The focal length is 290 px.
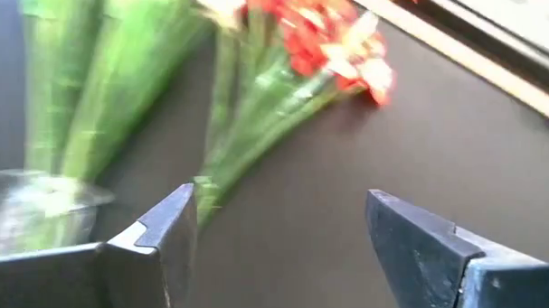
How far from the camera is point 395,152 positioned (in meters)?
0.205

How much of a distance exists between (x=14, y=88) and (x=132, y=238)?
0.661 feet

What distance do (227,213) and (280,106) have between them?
0.079 metres

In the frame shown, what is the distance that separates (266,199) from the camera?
19.0 centimetres

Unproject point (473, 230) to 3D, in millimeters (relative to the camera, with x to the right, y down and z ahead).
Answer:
(133, 51, 195)

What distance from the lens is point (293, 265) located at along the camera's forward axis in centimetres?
18.0

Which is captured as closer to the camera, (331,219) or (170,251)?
(170,251)

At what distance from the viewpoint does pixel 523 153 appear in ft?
0.698

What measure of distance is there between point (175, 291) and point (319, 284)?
0.406 feet

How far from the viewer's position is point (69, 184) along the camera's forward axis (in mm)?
181

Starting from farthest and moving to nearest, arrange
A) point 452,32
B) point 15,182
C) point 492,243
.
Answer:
point 452,32, point 15,182, point 492,243

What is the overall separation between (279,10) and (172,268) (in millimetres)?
192

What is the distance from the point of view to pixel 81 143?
0.606ft

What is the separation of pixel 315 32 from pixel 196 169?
12.5 centimetres

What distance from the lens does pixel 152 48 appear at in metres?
0.196

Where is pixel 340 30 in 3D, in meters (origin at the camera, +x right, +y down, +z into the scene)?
(0.048, -0.090, 0.212)

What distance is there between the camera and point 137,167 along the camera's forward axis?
188 mm

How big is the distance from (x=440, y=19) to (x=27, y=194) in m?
0.320

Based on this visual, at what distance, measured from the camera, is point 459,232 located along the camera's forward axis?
0.236ft

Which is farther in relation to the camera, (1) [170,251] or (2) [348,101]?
(2) [348,101]

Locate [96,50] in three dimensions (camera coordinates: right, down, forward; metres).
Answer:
(-0.121, -0.071, 0.197)

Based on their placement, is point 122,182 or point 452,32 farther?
point 452,32

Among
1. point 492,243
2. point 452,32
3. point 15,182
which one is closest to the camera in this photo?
point 492,243
